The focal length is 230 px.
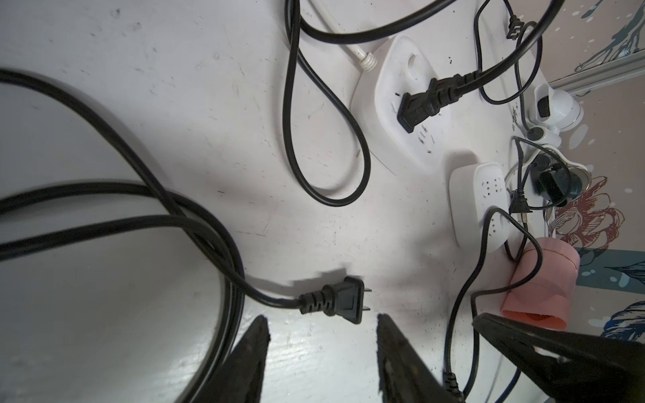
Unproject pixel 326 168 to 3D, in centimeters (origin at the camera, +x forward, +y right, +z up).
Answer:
(16.9, 0.4, 2.0)

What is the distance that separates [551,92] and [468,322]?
45.8cm

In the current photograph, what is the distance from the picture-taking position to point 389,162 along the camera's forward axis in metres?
0.197

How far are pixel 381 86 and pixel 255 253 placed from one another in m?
0.139

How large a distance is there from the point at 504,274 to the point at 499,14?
0.448 meters

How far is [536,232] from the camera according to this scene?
1.536 ft

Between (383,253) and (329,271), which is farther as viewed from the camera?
(383,253)

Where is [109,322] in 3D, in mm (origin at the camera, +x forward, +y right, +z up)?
(97, -91, -50)

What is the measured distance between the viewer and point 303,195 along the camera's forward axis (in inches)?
6.15

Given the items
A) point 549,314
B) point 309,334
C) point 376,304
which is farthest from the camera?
point 549,314

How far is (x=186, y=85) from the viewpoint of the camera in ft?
0.391

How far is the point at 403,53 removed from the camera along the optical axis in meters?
0.185

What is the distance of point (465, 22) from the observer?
33.6 cm

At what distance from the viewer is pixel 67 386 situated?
0.089 meters

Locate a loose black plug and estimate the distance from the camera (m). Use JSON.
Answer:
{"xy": [343, 301], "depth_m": 0.153}

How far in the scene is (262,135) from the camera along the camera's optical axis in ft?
0.464

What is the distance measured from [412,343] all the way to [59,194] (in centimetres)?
26.1

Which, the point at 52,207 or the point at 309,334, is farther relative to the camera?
the point at 309,334
